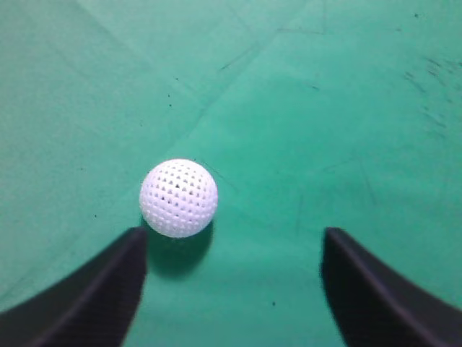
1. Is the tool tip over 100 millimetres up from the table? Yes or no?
No.
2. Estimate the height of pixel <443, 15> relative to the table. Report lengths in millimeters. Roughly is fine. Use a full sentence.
Relative to the table, the height of pixel <443, 15> is 0 millimetres.
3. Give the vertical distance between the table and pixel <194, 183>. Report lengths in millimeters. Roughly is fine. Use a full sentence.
Relative to the table, the height of pixel <194, 183> is 38 millimetres.
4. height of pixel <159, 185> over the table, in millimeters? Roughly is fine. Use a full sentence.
Relative to the table, the height of pixel <159, 185> is 37 millimetres.
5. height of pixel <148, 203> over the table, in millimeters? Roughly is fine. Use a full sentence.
Measured up from the table, pixel <148, 203> is at 34 millimetres.
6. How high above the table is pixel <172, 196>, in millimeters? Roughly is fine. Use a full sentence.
Measured up from the table, pixel <172, 196> is at 39 millimetres.
